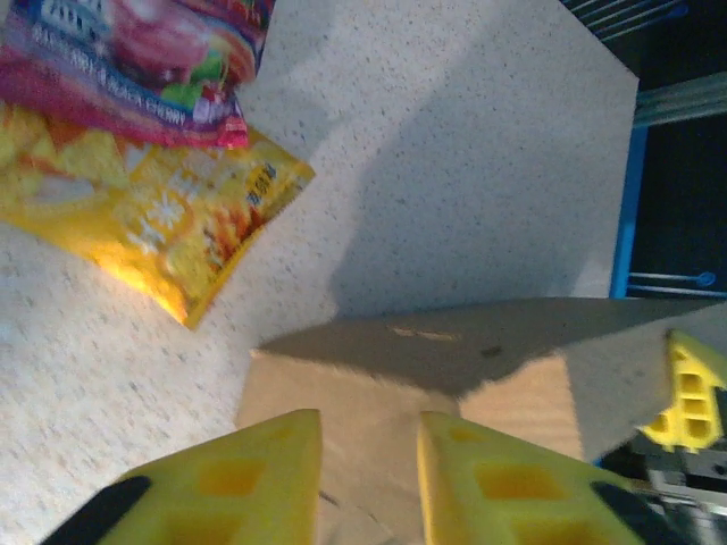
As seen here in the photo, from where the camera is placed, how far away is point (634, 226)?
662 mm

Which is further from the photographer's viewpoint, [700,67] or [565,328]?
[700,67]

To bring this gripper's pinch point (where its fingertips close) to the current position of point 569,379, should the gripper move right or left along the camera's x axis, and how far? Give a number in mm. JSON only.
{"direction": "right", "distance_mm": 83}

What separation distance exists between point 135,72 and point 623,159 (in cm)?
61.8

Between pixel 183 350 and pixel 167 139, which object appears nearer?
pixel 167 139

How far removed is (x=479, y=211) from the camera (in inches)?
17.34

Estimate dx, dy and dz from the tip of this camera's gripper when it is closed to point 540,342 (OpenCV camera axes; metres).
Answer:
(0.080, -0.002, 0.108)

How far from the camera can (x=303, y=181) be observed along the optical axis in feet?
0.990

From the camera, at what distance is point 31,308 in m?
0.234

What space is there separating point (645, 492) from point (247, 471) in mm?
287

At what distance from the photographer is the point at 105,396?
0.257m

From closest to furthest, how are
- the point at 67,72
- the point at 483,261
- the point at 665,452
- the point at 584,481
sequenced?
the point at 584,481, the point at 67,72, the point at 665,452, the point at 483,261

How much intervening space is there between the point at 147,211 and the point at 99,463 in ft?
0.498

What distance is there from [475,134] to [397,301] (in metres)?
0.184

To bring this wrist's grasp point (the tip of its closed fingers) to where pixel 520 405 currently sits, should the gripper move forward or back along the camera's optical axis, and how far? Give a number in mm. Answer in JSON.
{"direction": "forward", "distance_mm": 93}

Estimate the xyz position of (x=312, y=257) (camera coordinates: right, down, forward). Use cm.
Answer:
(-3.8, -1.1, 33.3)

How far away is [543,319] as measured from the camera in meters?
0.280

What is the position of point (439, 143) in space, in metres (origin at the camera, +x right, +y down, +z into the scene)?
(0.069, -0.117, 0.402)

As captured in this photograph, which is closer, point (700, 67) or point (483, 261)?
point (483, 261)

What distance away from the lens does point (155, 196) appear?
240mm

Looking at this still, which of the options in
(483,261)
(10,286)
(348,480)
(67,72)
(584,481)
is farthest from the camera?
(483,261)

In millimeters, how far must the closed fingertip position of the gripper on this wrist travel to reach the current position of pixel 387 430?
73

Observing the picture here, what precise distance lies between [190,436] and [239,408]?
0.116ft

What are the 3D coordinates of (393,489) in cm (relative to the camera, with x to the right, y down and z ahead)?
(1.0, 7.6, 15.3)

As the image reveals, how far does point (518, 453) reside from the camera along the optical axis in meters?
0.071

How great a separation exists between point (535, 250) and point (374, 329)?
29.5cm

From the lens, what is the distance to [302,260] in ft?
1.075
